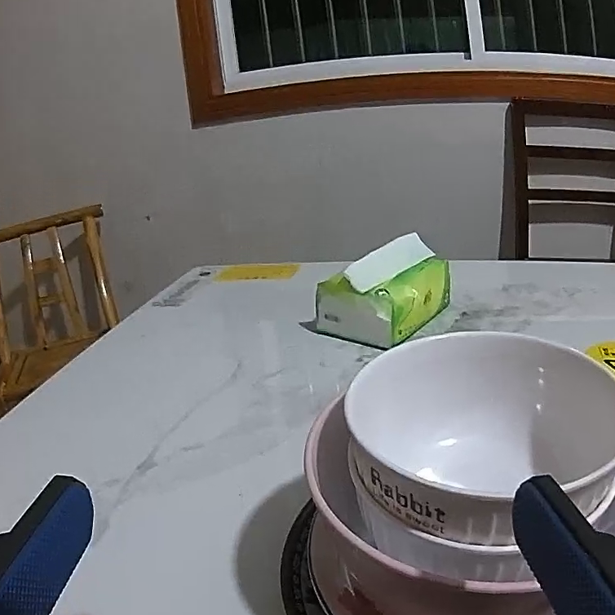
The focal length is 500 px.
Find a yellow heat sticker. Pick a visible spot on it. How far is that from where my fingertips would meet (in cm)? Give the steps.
Where the fingertips would meet: at (301, 465), depth ≈ 13.1 cm
Yellow heat sticker: at (265, 271), depth ≈ 77.2 cm
Forward = object depth - fingertip depth = 77.2 - 13.1 = 64.1 cm
Right of the fingertips ≈ -5.7 cm
Down from the fingertips ≈ -13.3 cm
Total distance = √(forward² + right² + down²) = √(64.1² + (-5.7)² + (-13.3)²) = 65.7 cm
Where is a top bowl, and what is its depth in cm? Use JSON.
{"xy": [456, 418], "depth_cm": 23.0}
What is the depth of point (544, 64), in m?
1.08
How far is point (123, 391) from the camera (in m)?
0.48
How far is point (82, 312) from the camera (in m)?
1.47
